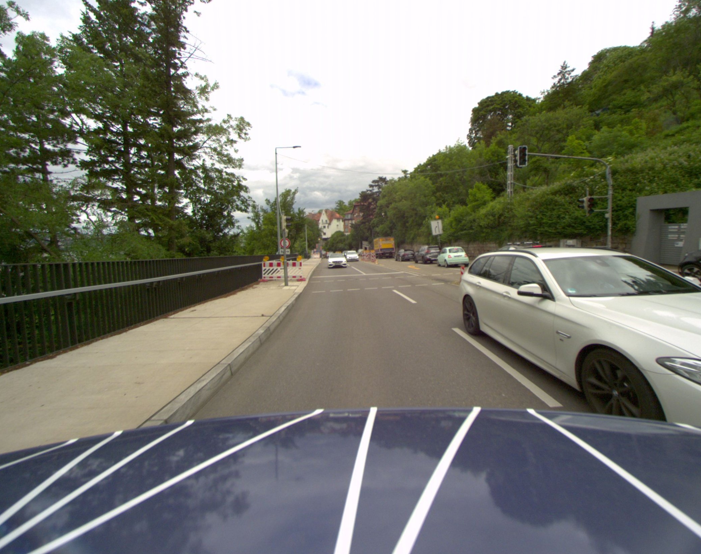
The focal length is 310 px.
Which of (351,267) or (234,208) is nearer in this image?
(234,208)

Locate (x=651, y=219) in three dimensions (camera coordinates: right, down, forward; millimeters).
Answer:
(13708, -2602, 12665)

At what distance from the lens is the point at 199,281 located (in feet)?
30.1

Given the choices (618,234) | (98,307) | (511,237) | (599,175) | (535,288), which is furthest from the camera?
(511,237)

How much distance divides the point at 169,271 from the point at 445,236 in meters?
29.1

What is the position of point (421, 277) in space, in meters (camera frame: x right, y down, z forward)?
(3.97, 0.01, 16.63)

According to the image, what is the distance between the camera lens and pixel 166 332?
21.6 ft

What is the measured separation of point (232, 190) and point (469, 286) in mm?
18154

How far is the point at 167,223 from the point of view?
13.6 m

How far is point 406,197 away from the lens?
160 feet

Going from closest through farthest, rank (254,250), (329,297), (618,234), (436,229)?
(329,297), (618,234), (436,229), (254,250)

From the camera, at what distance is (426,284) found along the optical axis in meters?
13.3

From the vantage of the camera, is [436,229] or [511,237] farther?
[436,229]

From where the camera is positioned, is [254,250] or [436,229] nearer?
[436,229]

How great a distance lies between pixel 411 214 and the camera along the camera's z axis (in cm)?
4401

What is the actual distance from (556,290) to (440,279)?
10.4m

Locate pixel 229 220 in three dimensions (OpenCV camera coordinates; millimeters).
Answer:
(-7068, -3365, 18507)

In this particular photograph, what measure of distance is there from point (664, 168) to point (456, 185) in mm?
33008

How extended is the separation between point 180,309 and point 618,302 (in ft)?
29.4

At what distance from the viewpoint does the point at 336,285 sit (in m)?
15.2

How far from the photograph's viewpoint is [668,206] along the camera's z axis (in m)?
11.9

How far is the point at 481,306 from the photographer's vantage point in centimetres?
466

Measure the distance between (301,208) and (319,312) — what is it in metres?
29.7
